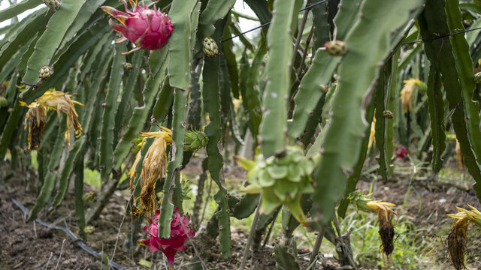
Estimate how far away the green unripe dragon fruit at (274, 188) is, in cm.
49.2
